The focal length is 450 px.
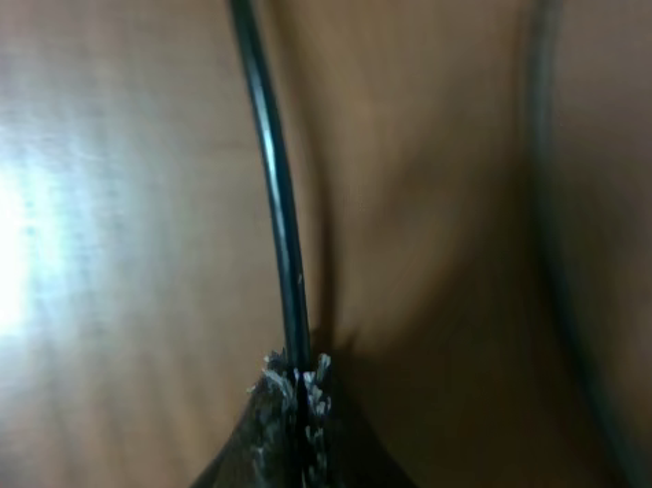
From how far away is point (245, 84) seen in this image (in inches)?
3.70

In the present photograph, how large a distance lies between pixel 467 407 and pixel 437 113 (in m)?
0.07

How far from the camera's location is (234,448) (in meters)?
0.07

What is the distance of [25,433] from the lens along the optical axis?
0.09 metres

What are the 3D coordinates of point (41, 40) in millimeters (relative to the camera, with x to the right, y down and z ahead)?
(-57, -41, 85)

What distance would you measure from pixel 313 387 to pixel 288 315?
0.02 meters

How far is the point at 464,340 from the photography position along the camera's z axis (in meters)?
0.11

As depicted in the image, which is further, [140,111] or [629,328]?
[629,328]

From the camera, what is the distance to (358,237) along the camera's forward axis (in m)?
0.10

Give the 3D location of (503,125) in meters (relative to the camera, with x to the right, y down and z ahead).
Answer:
(0.041, -0.028, 0.107)

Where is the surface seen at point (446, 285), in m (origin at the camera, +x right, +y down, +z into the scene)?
(0.028, 0.010, 0.106)

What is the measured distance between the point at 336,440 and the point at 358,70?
0.07m

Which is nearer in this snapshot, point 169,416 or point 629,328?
point 169,416

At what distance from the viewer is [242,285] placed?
0.10 metres

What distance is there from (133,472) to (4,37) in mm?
94

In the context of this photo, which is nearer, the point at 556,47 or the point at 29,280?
the point at 29,280

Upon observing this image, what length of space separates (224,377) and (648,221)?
110 millimetres

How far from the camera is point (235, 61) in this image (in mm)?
93

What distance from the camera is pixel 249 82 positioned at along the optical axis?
9.3cm

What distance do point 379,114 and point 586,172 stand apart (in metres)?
0.05

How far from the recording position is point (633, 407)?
118 millimetres
